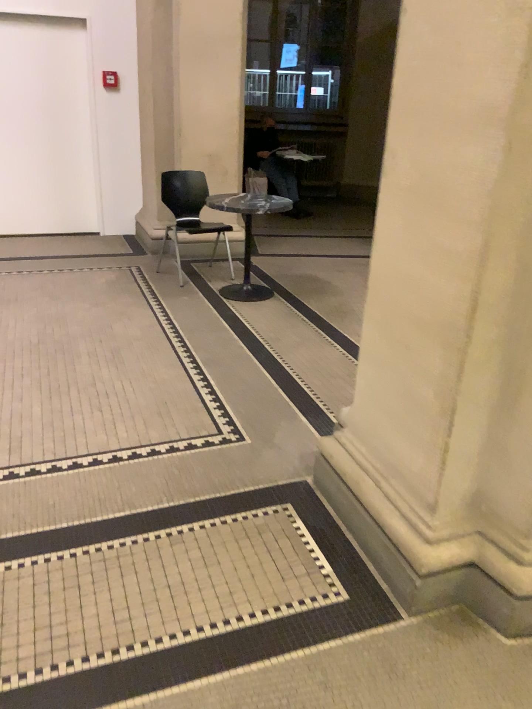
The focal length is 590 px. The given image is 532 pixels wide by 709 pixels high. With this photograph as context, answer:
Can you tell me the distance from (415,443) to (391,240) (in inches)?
24.9

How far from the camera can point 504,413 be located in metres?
1.65

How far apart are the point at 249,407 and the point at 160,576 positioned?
3.80 feet

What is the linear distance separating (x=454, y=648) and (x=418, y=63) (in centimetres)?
165

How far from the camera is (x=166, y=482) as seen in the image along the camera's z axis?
233 cm

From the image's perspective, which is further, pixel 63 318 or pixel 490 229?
pixel 63 318

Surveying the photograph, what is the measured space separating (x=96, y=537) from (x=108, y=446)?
57 cm

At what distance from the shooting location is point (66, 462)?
2418mm

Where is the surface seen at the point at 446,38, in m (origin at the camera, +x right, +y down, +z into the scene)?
(0.46, -0.79, 1.50)

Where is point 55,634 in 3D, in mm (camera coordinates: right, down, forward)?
(-593, 814, 1667)

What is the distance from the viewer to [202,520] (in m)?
2.13

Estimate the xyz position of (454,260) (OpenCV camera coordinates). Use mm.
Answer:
(504, -230, 1567)

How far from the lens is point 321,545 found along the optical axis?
6.64 ft

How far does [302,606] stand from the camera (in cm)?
179

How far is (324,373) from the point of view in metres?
3.31

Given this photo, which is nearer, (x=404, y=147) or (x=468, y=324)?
(x=468, y=324)

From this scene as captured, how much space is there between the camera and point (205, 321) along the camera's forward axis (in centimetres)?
398

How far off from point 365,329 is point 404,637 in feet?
3.16

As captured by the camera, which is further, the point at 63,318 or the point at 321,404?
the point at 63,318

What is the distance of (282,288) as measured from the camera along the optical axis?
475cm

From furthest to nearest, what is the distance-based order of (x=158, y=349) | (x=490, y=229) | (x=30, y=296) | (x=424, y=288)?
(x=30, y=296) > (x=158, y=349) > (x=424, y=288) > (x=490, y=229)

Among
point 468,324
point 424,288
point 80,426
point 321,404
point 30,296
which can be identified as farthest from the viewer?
point 30,296

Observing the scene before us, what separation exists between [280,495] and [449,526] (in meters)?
0.71
